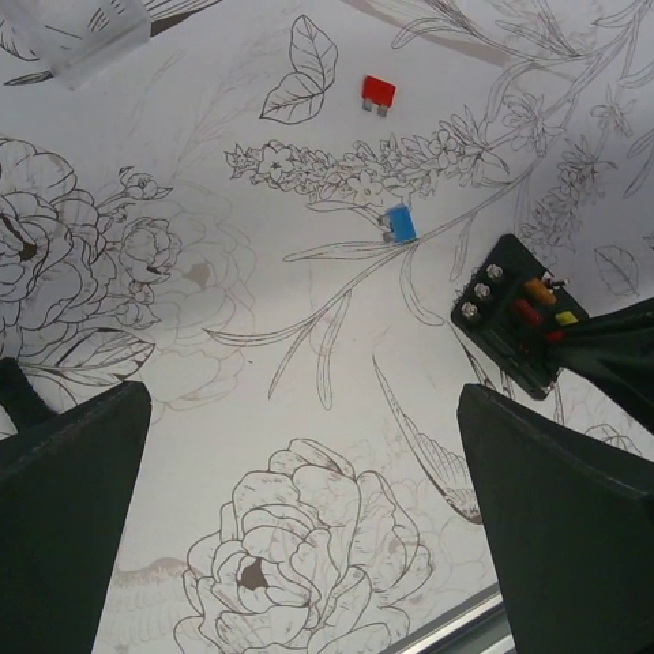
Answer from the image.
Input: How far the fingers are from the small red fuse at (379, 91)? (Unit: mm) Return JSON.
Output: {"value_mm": 222}
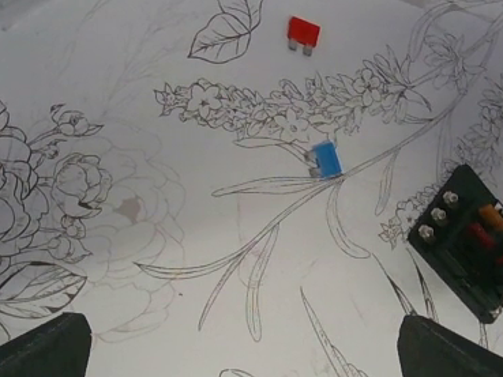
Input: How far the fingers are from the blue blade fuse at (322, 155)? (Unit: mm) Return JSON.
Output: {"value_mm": 188}
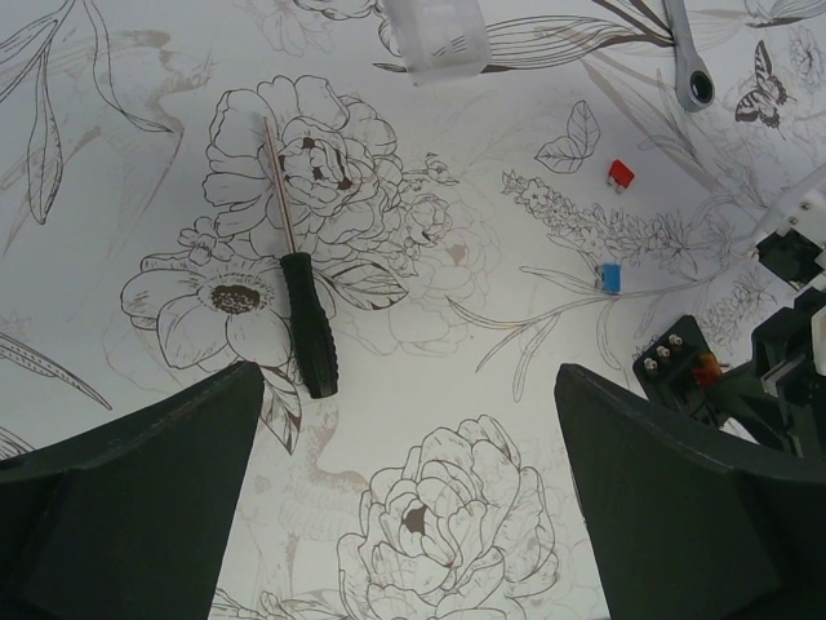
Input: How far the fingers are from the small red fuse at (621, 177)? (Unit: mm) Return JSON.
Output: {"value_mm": 284}
